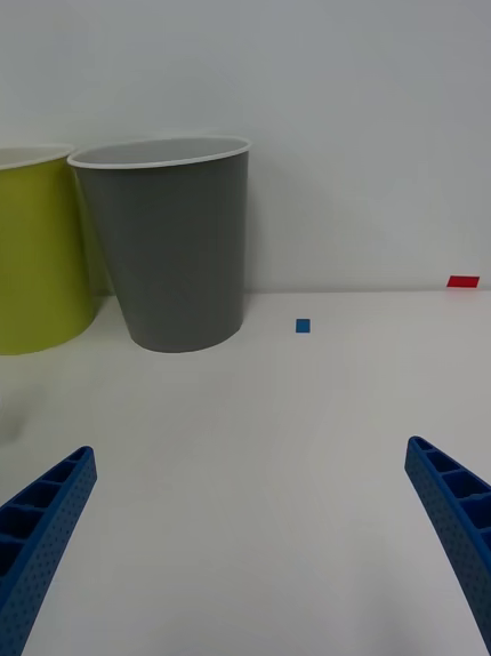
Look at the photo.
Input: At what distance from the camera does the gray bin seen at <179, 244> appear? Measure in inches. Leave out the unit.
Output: 19.1
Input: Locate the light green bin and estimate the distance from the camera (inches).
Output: <26, 256>, 21.7 in
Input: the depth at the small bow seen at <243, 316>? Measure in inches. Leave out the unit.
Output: no small bow visible
